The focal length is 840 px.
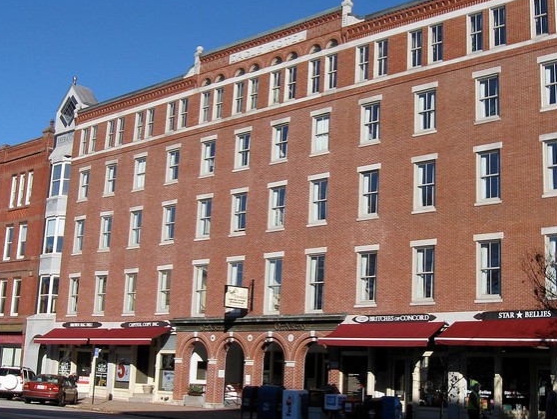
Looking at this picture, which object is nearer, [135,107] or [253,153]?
[253,153]

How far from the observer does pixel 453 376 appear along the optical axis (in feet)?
104

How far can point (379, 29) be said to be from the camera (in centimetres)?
3803

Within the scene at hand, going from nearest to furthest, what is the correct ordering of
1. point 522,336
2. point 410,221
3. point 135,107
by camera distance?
point 522,336 < point 410,221 < point 135,107

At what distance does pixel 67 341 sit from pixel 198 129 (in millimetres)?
14084

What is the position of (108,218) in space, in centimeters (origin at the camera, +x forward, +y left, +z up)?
(5028, 1010, -52)

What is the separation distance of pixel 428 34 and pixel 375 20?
3.14 meters

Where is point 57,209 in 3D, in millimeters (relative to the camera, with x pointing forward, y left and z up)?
(53576, 13964, 13)

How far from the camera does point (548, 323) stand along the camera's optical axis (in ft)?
94.0

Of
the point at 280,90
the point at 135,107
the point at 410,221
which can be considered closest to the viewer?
the point at 410,221

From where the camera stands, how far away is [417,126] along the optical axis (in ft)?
117

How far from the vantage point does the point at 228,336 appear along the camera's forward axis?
4095 cm

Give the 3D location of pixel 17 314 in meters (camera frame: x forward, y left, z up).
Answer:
(54.51, 16.67, -6.68)

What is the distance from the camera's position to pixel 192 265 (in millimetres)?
43931

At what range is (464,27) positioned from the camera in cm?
3473

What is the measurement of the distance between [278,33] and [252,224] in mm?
9876

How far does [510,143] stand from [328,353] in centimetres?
1210

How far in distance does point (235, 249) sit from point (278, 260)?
2.95 meters

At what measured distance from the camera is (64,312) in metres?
51.2

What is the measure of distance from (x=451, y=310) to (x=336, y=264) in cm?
635

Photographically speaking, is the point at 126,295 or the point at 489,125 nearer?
the point at 489,125

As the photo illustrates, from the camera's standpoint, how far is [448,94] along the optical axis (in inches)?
1364

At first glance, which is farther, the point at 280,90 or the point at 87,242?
the point at 87,242
